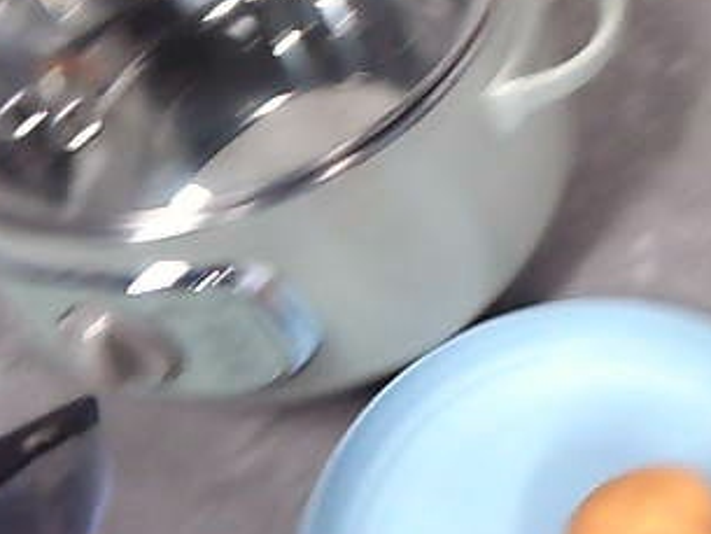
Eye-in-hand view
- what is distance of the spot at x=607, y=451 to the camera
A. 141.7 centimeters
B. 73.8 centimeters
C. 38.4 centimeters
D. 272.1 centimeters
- C
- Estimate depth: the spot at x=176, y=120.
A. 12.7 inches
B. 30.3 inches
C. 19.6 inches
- C
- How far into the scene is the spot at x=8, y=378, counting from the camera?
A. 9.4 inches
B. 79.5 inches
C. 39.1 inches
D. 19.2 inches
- D
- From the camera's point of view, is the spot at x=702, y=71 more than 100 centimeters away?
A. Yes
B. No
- B
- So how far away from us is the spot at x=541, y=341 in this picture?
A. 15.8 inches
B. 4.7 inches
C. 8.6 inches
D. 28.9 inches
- A
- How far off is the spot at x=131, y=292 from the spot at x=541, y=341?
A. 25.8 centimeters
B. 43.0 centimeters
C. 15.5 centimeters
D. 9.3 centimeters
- C
